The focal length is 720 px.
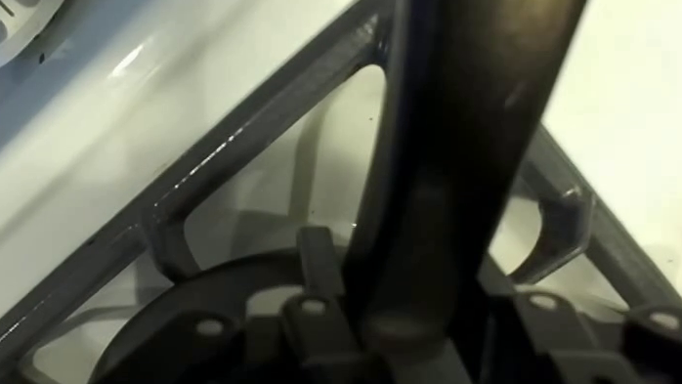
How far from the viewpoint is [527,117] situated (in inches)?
4.47

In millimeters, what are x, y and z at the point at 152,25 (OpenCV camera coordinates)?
(-64, -57, 239)

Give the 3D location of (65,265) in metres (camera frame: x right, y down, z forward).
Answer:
(-0.114, 0.030, 0.286)

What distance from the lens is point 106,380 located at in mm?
104

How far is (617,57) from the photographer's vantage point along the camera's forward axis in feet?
0.897

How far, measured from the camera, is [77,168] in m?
0.263

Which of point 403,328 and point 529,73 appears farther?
point 403,328

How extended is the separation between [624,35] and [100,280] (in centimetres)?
22.1

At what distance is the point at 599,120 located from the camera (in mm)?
286

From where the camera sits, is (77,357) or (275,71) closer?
(275,71)

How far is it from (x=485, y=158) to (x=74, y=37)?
0.655 feet

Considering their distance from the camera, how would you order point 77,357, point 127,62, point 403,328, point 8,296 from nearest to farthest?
point 403,328 < point 127,62 < point 8,296 < point 77,357

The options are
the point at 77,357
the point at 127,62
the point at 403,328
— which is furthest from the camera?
the point at 77,357

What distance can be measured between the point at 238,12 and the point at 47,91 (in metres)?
0.079

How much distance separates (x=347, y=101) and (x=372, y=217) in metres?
0.160

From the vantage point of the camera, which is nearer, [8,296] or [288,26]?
[288,26]

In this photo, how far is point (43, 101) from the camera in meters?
0.255

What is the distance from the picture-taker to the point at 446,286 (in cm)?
14.3

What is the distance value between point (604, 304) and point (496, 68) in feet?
0.838

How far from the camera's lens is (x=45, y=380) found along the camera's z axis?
32.2 centimetres

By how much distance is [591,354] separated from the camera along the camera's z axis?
4.32 inches

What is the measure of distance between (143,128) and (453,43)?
179 mm

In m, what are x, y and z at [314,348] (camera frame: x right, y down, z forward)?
(-0.004, 0.025, 0.114)
